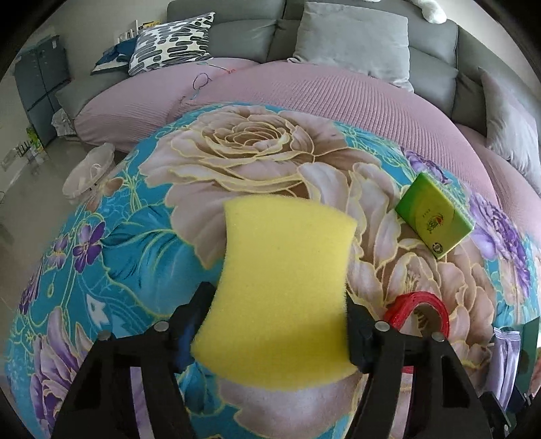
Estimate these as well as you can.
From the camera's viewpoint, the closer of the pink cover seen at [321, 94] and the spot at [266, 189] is the spot at [266, 189].
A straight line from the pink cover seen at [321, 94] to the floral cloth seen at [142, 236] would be 362 millimeters long.
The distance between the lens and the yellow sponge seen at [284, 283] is 89 millimeters.
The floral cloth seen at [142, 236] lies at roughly 132 millimeters from the camera.
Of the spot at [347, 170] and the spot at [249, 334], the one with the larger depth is the spot at [347, 170].
